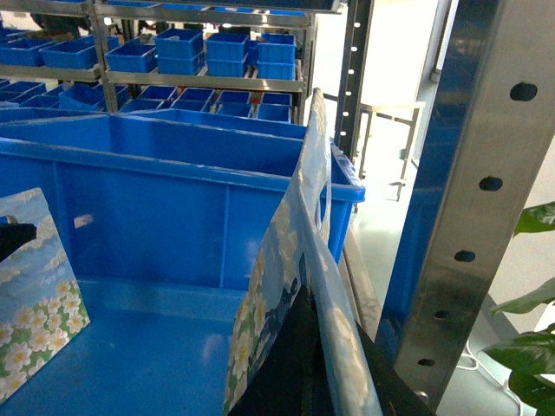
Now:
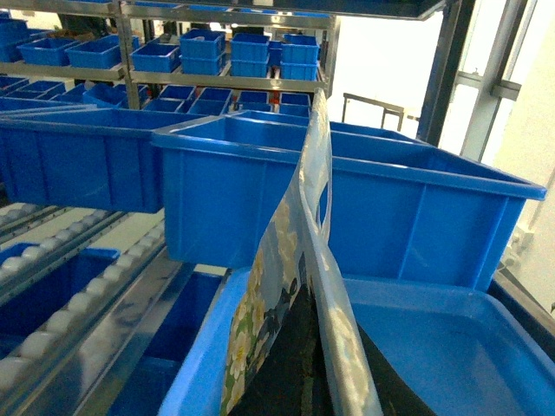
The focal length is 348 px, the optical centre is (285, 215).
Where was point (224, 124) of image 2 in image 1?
[108, 121]
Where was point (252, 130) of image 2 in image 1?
[142, 128]
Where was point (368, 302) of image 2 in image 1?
[178, 316]
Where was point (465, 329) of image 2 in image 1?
hidden
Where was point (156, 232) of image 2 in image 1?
hidden
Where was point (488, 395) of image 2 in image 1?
out of view
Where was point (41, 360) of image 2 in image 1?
out of view
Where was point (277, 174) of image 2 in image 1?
[60, 173]
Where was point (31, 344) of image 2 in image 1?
out of view
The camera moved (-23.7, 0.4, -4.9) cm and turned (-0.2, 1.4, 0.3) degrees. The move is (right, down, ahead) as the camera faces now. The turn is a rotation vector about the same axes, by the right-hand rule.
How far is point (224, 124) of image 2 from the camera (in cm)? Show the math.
In image 1: (108, 121)
Lens distortion: small
Without the rotation = (108, 121) rotated by (0.2, -1.4, -0.3) degrees = (96, 119)
Disparity in x = 96 - 224 = -128 px
Pixels from centre = 96 - 285 = -189 px
Depth = (focal length * move right - pixels from centre * move ahead) / disparity = (348 * (-23.7) - (-189) * (-4.9)) / (-128) = (-8247.6 - 926.1) / (-128) = -9173.7 / (-128) = 71.7 cm
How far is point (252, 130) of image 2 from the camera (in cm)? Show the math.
In image 1: (142, 128)
Lens distortion: small
Without the rotation = (142, 128) rotated by (0.2, -1.4, -0.3) degrees = (131, 127)
Disparity in x = 131 - 252 = -121 px
Pixels from centre = 131 - 285 = -154 px
Depth = (focal length * move right - pixels from centre * move ahead) / disparity = (348 * (-23.7) - (-154) * (-4.9)) / (-121) = (-8247.6 - 754.6) / (-121) = -9002.2 / (-121) = 74.4 cm
